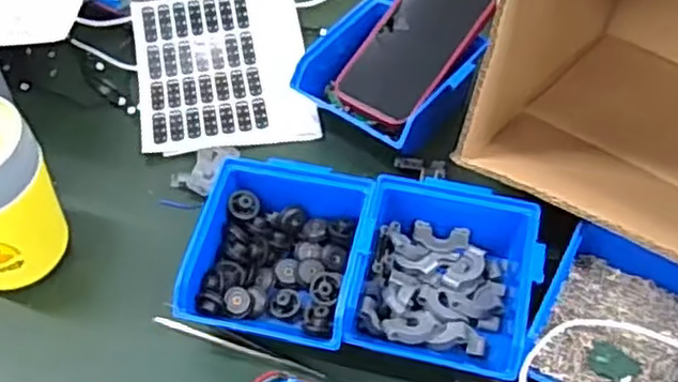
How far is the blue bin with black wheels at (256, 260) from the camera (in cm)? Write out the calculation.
Edges: (299, 163), (262, 344)
Actual size ~ 13.4 cm
Size in pixels = sqrt((299 - 262)**2 + (344 - 163)**2) = 185 px
Focal length ~ 750 px
Distance from the camera = focal length * actual size / size in pixels = 750 * 13.4 / 185 = 54.3 cm
